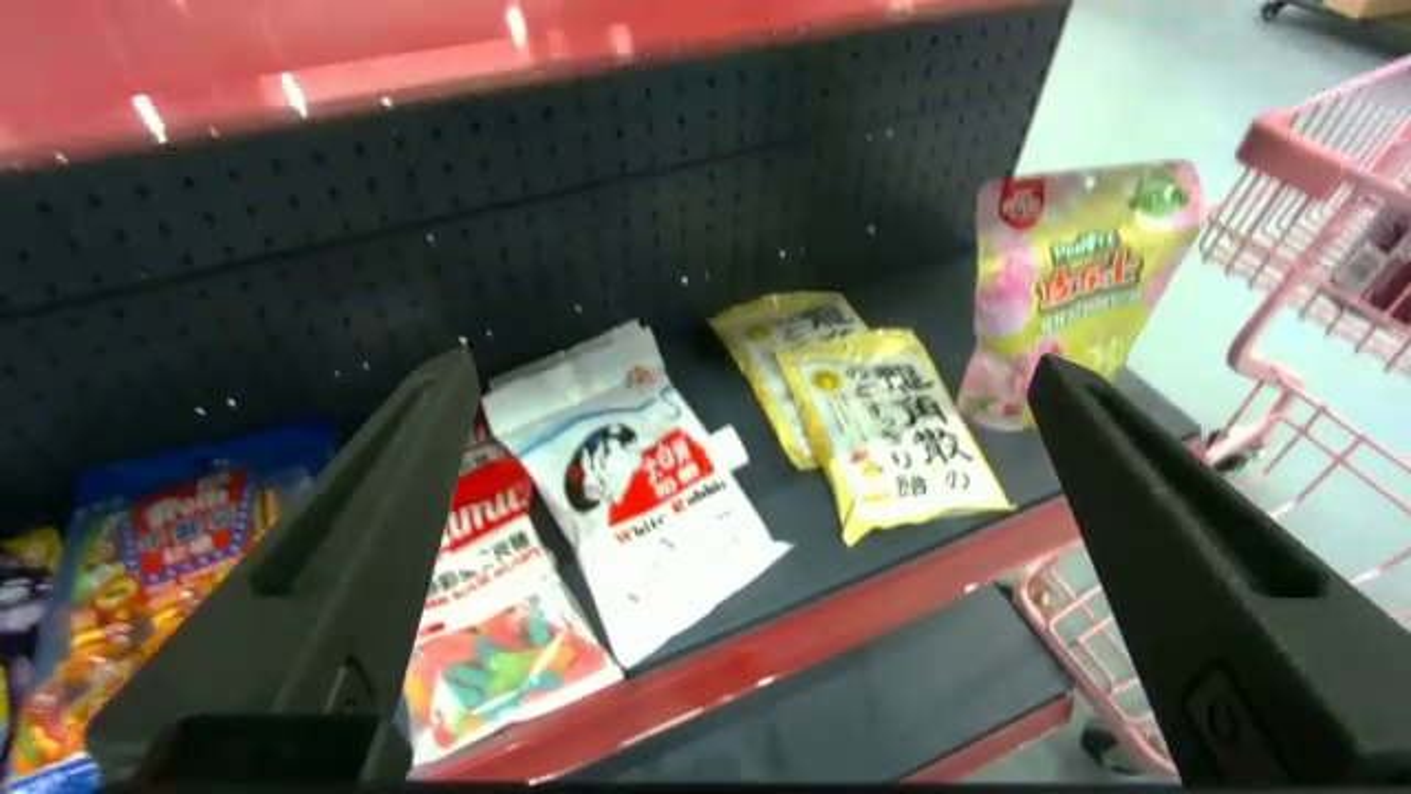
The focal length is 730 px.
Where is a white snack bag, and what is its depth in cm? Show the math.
Pixel: (596, 422)
Edges: (552, 367), (707, 611)
Size in pixels = √((707 − 552)² + (611 − 367)²) = 289 px
True size ≈ 21.3 cm
Distance from the camera = focal length × true size ÷ size in pixels = 730 × 21.3 ÷ 289 = 53.8 cm
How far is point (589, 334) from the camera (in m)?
0.633
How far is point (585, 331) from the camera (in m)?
0.630
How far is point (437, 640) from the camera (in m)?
0.441
